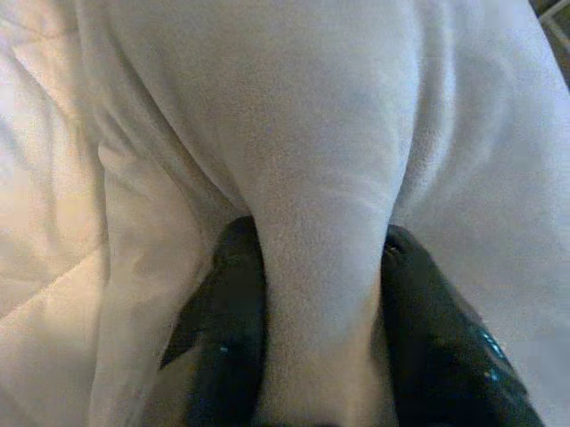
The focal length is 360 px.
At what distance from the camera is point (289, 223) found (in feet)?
0.225

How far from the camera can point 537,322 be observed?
9.3 centimetres

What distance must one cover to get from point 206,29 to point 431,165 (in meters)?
0.064

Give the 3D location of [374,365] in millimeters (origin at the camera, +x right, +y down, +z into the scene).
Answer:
(15, 27, 65)

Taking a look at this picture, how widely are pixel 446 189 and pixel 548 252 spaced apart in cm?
3.2

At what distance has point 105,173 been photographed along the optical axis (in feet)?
0.359

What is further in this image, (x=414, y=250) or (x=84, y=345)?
(x=84, y=345)

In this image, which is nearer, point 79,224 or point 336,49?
point 336,49

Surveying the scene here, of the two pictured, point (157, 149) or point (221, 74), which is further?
point (157, 149)

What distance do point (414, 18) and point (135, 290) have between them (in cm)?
10.0

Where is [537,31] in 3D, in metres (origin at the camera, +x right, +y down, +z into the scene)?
(0.072, -0.053, 0.103)

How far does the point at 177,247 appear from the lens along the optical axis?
0.099 metres

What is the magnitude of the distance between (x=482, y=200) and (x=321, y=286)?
61mm

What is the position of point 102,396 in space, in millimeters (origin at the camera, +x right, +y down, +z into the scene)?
(-44, 43, 84)

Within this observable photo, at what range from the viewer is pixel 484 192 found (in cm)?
9.9

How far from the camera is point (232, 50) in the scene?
0.252 feet

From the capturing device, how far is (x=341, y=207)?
6.9cm

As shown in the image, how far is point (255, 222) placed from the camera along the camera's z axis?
75 millimetres

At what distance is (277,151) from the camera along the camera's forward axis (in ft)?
0.241

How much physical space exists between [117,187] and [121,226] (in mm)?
12
